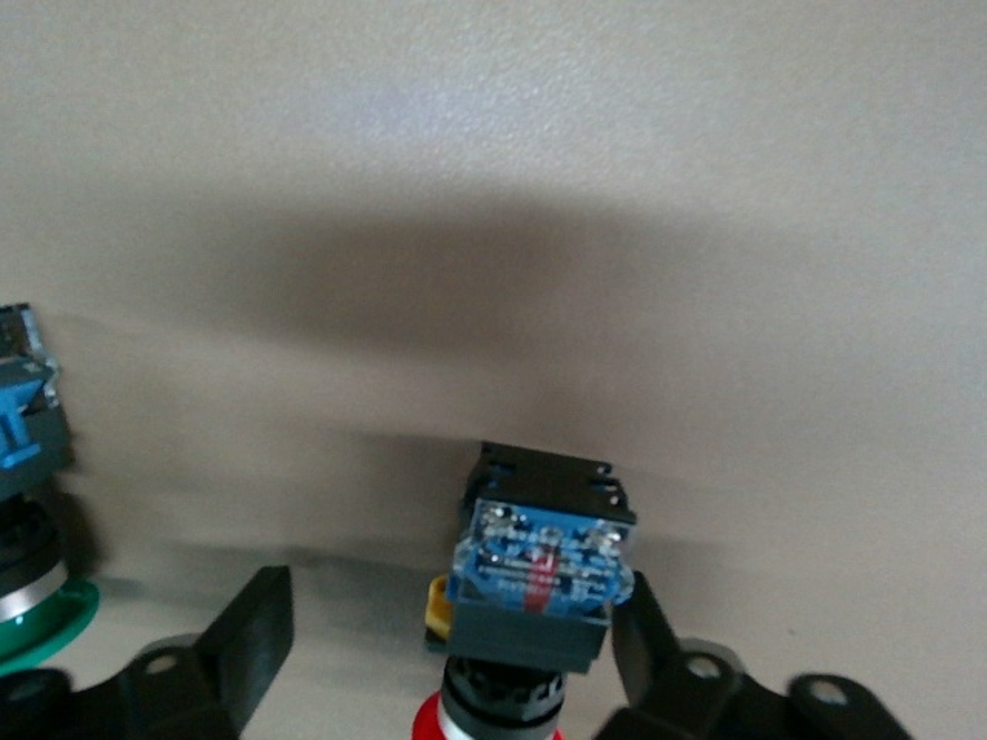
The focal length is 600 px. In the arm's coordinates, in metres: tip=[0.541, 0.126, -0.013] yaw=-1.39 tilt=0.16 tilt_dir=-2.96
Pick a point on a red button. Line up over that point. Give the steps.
Red button: pixel (532, 592)
Spot straight below the gripper: (458, 589)
Gap right in the image ≈ 0.018 m
Gap up in the image ≈ 0.026 m
Image right, in the arm's axes = (cos(yaw), sin(yaw)) = (cos(-1.39), sin(-1.39)) = (0.180, -0.984)
Image up, in the arm's axes = (-sin(yaw), cos(yaw)) = (0.984, 0.180)
Move = gap right × image right + gap up × image up = 0.018 × (0.180, -0.984) + 0.026 × (0.984, 0.180) = (0.029, -0.013) m
Goal = tip + move = (0.541, 0.126) + (0.029, -0.013) = (0.570, 0.113) m
Distance to move = √(0.029² + (-0.013)²) = 0.032 m
Lined up before moving (within 0.02 m)? 0.032 ≥ 0.02, so no
